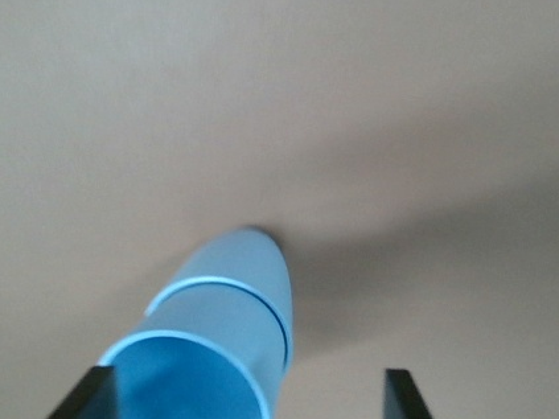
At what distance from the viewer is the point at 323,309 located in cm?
37.3

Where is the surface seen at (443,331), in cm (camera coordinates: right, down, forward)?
(12.0, 8.9, 37.2)

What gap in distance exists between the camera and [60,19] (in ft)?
1.071

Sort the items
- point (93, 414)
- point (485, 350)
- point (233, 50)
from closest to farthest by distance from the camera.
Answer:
point (93, 414) → point (233, 50) → point (485, 350)

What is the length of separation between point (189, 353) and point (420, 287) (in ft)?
0.621

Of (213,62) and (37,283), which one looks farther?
(37,283)

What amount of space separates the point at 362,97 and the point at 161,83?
13.1 cm

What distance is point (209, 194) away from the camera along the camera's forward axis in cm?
35.4

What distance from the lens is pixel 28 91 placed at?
13.45 inches

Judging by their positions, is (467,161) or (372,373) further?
(372,373)

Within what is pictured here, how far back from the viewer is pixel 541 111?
322 mm

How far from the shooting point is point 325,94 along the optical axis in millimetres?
329

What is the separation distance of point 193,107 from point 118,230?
10.5cm

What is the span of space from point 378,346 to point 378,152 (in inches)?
5.74

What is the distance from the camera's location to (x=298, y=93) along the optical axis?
33.0 cm

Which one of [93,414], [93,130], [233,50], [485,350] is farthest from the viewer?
[485,350]

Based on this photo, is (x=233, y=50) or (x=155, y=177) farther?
(x=155, y=177)

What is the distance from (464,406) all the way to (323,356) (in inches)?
4.57

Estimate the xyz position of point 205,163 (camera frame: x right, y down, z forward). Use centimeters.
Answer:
(-5.0, -3.1, 34.7)

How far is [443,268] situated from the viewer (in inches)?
14.08

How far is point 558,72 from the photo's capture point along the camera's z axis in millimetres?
314

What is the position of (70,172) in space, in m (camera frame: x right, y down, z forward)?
(-0.145, -0.026, 0.356)

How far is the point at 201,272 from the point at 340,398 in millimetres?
201
